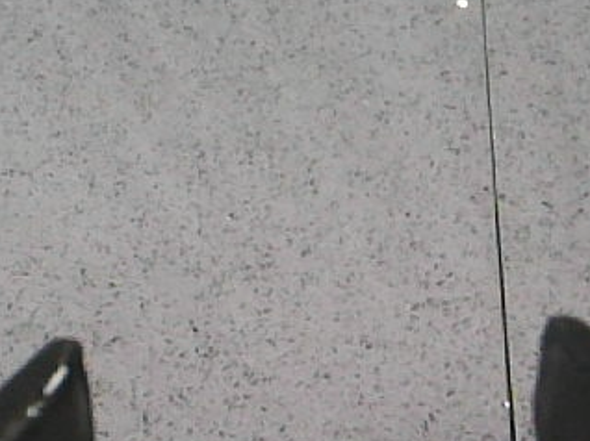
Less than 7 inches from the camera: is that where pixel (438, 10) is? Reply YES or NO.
NO.
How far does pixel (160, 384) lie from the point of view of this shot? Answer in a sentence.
It's roughly 14.0 inches from the lens.
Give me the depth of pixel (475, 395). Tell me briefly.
Somewhere near 12.7 inches.
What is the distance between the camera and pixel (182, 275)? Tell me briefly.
14.8 inches, roughly.
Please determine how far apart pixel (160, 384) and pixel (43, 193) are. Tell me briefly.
Roughly 4.5 inches.
